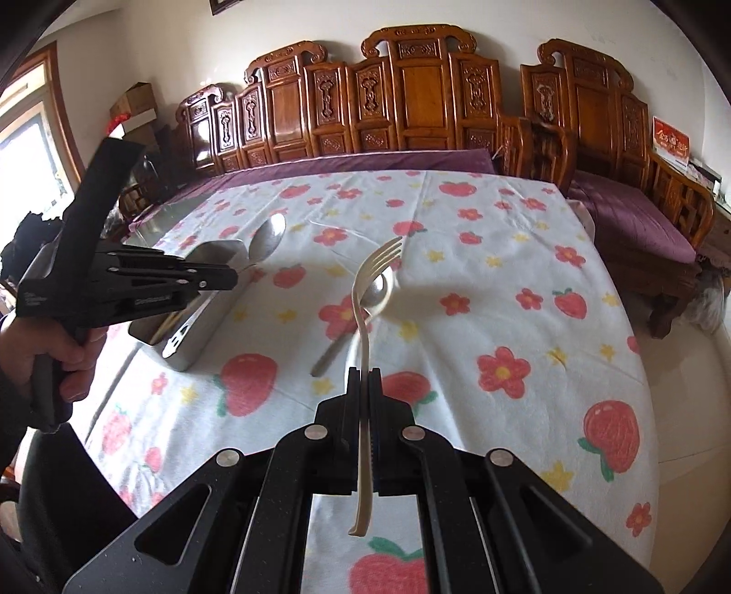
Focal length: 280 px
Please tell me the depth of point (335, 128) as seen from the camera.
[A] 117.1 cm
[B] 201.0 cm
Answer: [A]
Nearer to camera: point (290, 102), or point (524, 286)?
[A] point (290, 102)
[B] point (524, 286)
Answer: [B]
Between point (566, 442) and point (430, 136), what's the distance?
[A] 125.8 cm
[B] 77.2 cm
[C] 47.4 cm
[D] 29.1 cm
Answer: [A]
